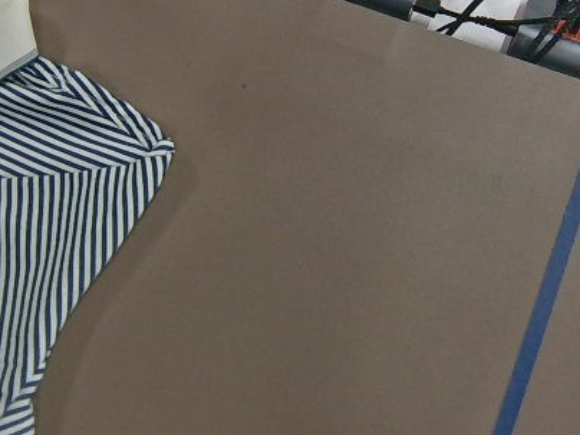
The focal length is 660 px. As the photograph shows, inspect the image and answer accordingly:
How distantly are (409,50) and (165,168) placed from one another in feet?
0.56

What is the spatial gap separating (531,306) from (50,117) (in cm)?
31.1

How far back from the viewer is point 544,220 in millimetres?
387

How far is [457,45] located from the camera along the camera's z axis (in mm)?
411

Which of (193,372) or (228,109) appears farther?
(228,109)

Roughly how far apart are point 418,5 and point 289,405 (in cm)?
31.4

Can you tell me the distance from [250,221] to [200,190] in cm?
3.7

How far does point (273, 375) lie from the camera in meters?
0.38

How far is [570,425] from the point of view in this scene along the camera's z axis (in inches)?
14.41

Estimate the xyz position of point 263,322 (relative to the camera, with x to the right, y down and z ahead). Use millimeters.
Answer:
(-15, 60, 389)

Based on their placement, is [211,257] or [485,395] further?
[211,257]

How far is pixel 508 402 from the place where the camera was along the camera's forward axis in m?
0.37

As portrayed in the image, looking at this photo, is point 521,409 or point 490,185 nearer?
point 521,409

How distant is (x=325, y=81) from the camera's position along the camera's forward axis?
0.41 m

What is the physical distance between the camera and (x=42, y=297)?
0.40 m

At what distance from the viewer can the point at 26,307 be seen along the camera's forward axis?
39.8 centimetres

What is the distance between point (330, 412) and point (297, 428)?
0.02 meters

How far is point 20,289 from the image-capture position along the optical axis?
15.86 inches

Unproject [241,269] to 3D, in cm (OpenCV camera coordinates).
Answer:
(-2.8, 3.0, 39.6)

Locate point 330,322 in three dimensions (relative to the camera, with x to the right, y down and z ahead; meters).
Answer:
(0.024, 0.060, 0.386)

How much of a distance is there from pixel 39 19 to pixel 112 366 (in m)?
0.23
